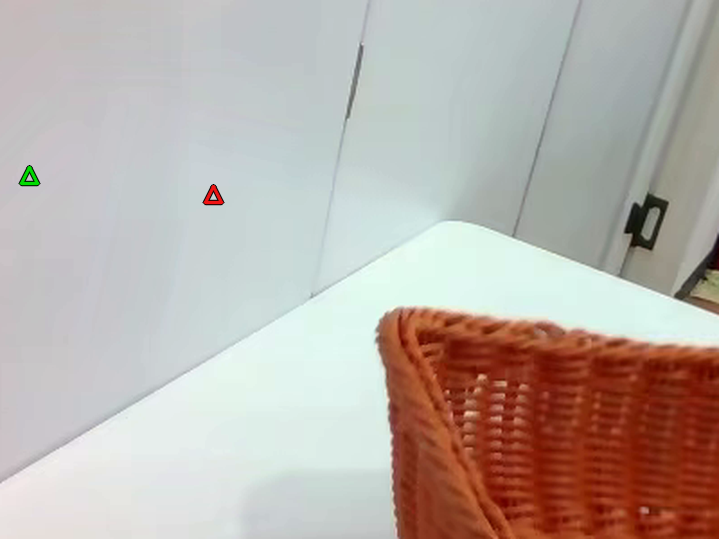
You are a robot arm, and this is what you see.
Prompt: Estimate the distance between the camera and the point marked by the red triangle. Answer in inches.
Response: ~22.1 in

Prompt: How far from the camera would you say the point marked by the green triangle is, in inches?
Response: ~17.3 in

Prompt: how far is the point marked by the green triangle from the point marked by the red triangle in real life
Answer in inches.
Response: ~5.3 in

